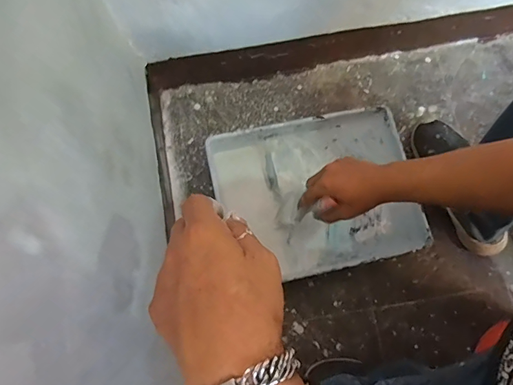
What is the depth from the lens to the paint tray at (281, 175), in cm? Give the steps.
Edge pixels: (216, 199), (405, 155)
Real size across the view ≈ 36.5 cm
Size in the image = √((405 - 216)² + (199 - 155)²) = 194 px
Focal length ≈ 400 px
Distance = focal length × real size / size in the image = 400 × 36.5 / 194 = 75.3 cm
